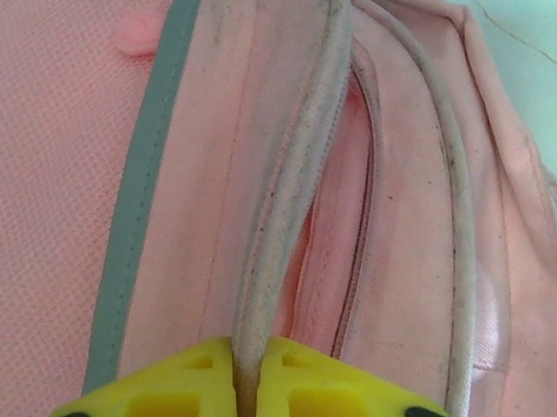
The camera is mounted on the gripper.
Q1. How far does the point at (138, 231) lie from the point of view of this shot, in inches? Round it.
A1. It's about 5 in away.

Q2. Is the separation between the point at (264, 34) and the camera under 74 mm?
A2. no

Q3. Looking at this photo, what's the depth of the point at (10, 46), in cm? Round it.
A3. 14 cm from the camera.

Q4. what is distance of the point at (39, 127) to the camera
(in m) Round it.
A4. Somewhere near 0.14 m.

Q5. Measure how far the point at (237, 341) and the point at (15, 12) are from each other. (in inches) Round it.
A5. Best guess: 5 in.

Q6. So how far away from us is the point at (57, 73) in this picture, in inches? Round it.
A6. The depth is 5 in.

